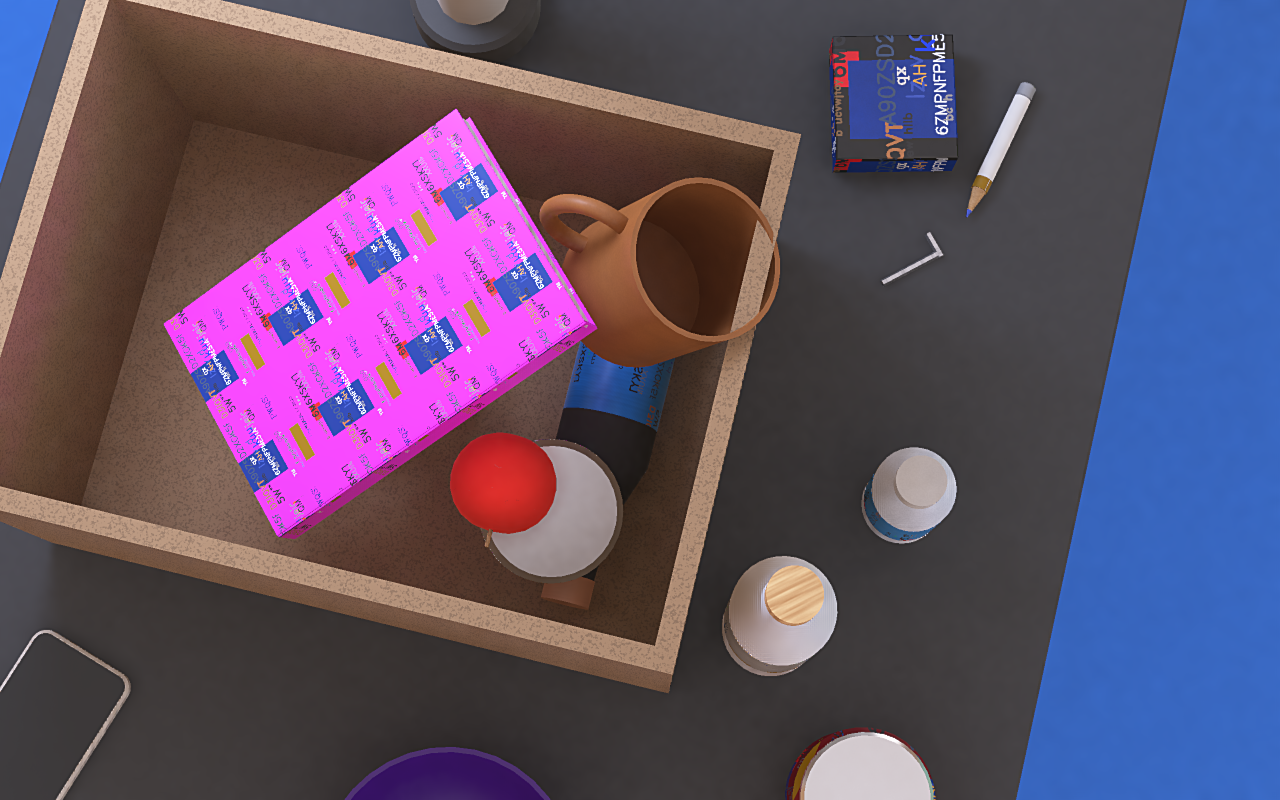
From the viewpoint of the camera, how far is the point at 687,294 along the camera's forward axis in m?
1.21

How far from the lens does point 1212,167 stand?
2240 millimetres

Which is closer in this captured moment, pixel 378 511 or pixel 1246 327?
pixel 378 511

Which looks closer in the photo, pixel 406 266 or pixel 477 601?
pixel 406 266

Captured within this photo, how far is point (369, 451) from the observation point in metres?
1.14

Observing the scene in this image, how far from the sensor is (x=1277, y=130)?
2247mm

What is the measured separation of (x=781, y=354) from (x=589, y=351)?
0.437 ft

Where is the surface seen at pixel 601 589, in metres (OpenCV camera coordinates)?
(-0.024, 0.119, 1.311)

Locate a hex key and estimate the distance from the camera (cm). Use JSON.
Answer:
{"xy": [918, 263], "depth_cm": 134.7}

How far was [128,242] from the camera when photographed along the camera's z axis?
1.29m

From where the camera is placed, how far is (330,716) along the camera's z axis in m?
1.30

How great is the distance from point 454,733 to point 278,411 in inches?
10.21

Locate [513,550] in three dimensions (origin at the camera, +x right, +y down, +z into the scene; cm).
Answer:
(-7.4, 8.8, 122.7)

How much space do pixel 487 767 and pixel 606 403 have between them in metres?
0.23

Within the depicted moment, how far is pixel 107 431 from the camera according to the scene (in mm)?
1331

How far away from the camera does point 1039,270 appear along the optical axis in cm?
135.0

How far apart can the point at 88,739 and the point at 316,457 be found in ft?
0.92

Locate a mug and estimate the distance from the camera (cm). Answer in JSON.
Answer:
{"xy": [672, 267], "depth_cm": 120.4}
